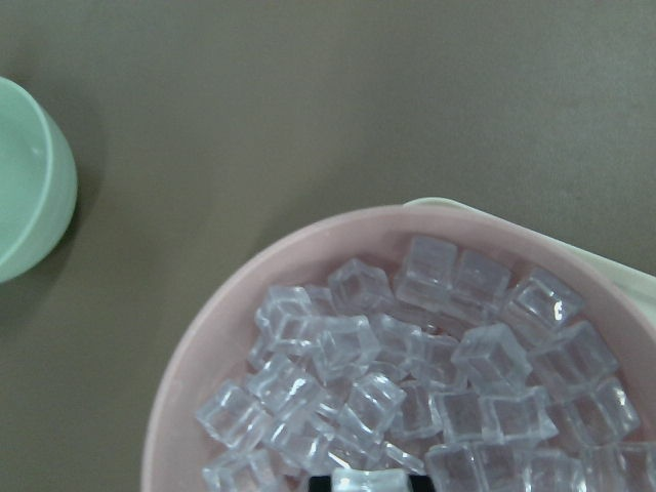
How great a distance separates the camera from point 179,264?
30.6cm

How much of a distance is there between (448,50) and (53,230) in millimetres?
271

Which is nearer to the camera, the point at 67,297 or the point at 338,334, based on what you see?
the point at 338,334

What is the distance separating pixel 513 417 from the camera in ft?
0.639

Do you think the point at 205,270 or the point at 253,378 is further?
the point at 205,270

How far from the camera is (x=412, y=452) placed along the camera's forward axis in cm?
20.8

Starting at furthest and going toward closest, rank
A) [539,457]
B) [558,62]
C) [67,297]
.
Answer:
1. [67,297]
2. [558,62]
3. [539,457]

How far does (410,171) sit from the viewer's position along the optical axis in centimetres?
29.4

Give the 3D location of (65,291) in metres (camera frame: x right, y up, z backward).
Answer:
(-0.176, -0.031, -0.315)

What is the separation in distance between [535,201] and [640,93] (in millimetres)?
91

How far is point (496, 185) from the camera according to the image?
283mm

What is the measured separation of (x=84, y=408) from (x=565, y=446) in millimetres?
270

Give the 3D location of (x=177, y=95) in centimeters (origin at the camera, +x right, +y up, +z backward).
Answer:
(-10.7, 10.5, -33.3)

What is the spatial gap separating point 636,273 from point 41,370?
1.183ft

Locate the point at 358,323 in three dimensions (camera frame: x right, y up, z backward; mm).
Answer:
(13, -36, -213)

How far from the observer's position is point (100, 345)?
11.91 inches

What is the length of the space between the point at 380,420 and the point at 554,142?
0.192m

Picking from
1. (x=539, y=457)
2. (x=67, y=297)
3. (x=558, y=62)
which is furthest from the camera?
(x=67, y=297)

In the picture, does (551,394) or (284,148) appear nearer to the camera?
(551,394)

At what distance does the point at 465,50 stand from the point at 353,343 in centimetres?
20.8

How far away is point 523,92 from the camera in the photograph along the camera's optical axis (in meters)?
0.292

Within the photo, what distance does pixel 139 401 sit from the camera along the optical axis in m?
0.290

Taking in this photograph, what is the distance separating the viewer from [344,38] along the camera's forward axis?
32.1 cm
